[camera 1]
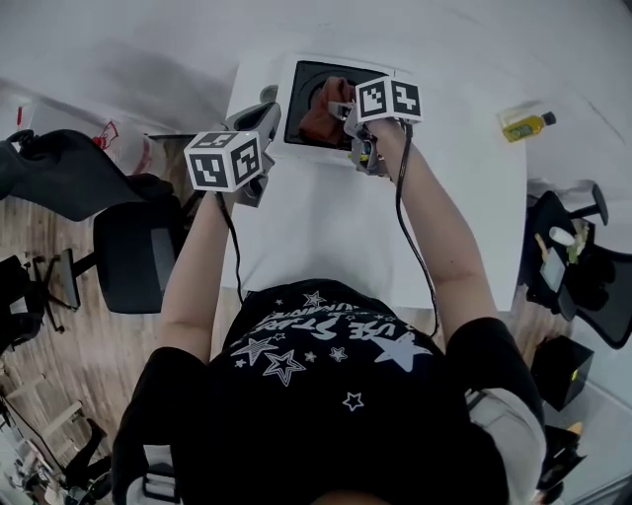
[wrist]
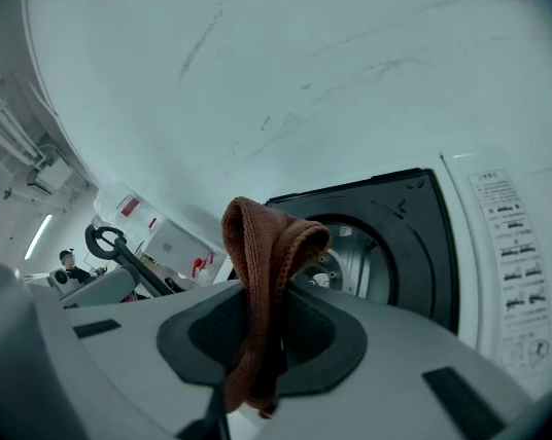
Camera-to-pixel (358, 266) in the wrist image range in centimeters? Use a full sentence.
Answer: As far as I can tell, pixel (358, 266) in the wrist image is 11.6 centimeters from the camera.
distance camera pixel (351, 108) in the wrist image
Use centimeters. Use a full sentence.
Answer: Pixel (351, 108) in the wrist image lies at roughly 12.9 centimeters from the camera.
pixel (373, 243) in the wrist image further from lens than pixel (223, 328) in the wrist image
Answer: Yes
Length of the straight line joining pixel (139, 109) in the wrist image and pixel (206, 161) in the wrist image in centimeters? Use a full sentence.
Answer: Between pixel (139, 109) in the wrist image and pixel (206, 161) in the wrist image, the distance is 19.5 centimeters.
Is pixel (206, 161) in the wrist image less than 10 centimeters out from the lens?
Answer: No
